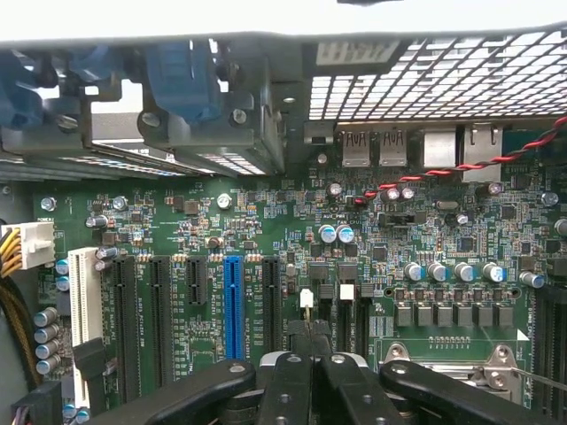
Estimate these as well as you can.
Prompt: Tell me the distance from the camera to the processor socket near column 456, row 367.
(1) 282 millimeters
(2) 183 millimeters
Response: (2)

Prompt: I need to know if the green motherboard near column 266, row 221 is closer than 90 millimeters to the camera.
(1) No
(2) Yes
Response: (1)

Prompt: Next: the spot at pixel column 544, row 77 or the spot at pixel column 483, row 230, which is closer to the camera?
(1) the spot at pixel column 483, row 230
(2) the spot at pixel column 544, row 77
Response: (2)

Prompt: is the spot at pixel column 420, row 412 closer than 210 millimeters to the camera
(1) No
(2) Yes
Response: (2)

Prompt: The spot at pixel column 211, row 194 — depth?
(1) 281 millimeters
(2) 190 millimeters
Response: (2)

